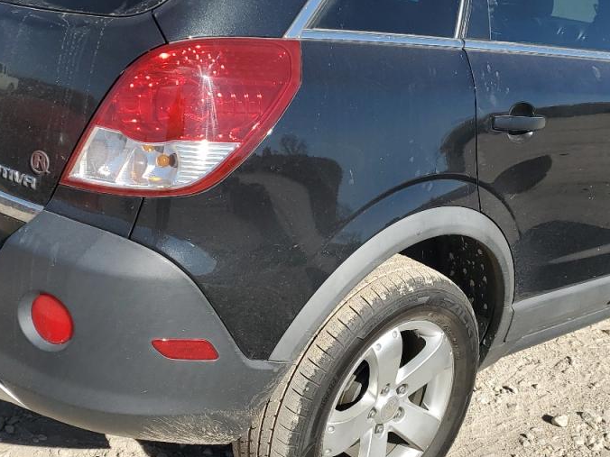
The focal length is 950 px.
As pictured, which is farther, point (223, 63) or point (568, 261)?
point (568, 261)

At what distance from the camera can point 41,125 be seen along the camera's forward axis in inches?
86.4

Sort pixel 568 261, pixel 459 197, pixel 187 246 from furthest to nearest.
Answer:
pixel 568 261 > pixel 459 197 > pixel 187 246

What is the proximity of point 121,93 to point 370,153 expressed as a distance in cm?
62

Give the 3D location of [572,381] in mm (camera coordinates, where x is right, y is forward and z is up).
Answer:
(1096, 3868, -628)

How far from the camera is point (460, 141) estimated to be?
2554 millimetres

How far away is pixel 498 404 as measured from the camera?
362cm

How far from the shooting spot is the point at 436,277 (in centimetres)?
263

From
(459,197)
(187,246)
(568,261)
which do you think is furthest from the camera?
(568,261)

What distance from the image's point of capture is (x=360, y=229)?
2.34 metres

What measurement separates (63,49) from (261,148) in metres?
0.50

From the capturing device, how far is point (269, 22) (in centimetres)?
221

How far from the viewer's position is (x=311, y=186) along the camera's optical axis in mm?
2234

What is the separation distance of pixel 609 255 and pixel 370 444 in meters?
1.19

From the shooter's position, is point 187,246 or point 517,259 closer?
point 187,246

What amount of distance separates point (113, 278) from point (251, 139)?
428 mm

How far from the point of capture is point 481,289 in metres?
2.92

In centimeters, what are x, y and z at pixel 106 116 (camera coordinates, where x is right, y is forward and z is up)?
(-44, 211, 25)

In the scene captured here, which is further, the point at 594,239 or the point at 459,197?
the point at 594,239

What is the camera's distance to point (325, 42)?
230 centimetres

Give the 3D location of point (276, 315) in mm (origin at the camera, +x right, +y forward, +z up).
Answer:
(-66, 2260, -203)

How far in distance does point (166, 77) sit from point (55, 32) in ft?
1.03

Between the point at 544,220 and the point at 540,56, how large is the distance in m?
0.51
